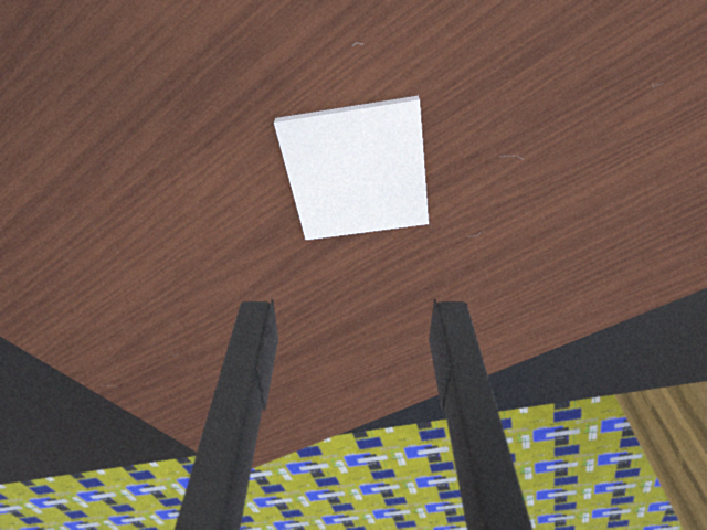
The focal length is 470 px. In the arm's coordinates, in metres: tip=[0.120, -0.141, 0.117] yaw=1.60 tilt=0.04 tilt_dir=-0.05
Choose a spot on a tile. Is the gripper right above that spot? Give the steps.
Tile: pixel (356, 167)
Where the gripper would land: (354, 147)
Gap right in the picture ≈ 0.001 m
Gap up in the picture ≈ -0.010 m
Picture right, in the arm's axes = (cos(yaw), sin(yaw)) = (cos(1.60), sin(1.60)) = (-0.029, 1.000)
Picture up, in the arm's axes = (-sin(yaw), cos(yaw)) = (-1.000, -0.029)
Move = gap right × picture right + gap up × picture up = 0.001 × (-0.029, 1.000) + (-0.010) × (-1.000, -0.029) = (0.010, 0.001) m
Goal = tip + move = (0.120, -0.141) + (0.010, 0.001) = (0.130, -0.140) m
Distance to move = √(0.010² + 0.001²) = 0.010 m
Lined up (within 0.02 m)? 0.010 < 0.02, so yes
